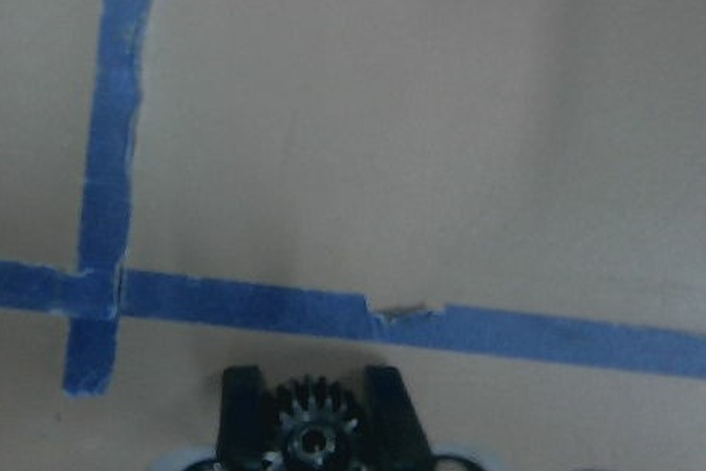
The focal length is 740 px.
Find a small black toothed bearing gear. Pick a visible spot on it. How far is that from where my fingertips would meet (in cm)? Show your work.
Where the fingertips would meet: at (310, 412), depth ~ 16.0 cm
Small black toothed bearing gear: at (310, 459), depth ~ 13.6 cm
Forward = object depth - fingertip depth = 13.6 - 16.0 = -2.4 cm
Right of the fingertips ~ -0.2 cm
Down from the fingertips ~ 0.0 cm
Straight-line distance = sqrt(forward**2 + right**2 + down**2) = sqrt((-2.4)**2 + (-0.2)**2 + 0.0**2) = 2.4 cm
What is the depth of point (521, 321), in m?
0.153
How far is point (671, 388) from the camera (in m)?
0.156
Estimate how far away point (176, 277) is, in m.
0.151
